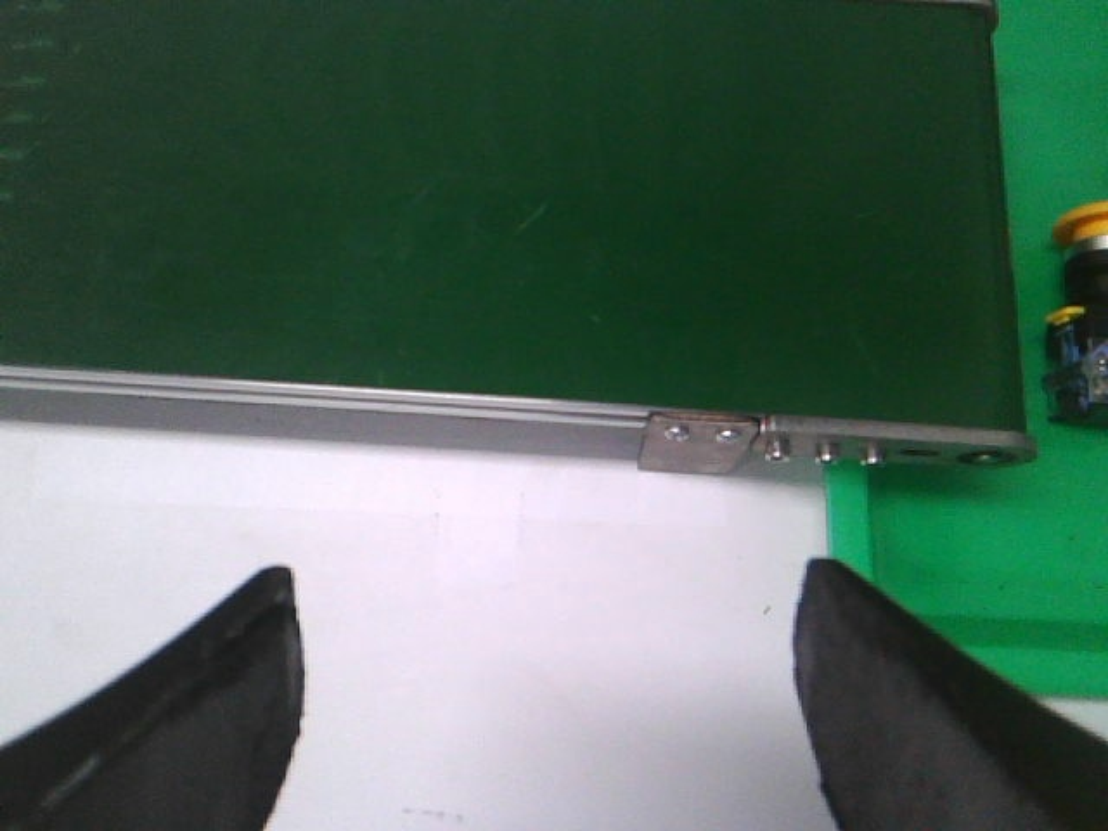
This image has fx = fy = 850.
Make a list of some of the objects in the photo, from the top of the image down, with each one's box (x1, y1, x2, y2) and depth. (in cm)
1. dark green metal panel: [0, 0, 1023, 431]; 27.2 cm
2. green plastic tray: [828, 0, 1108, 696]; 30.4 cm

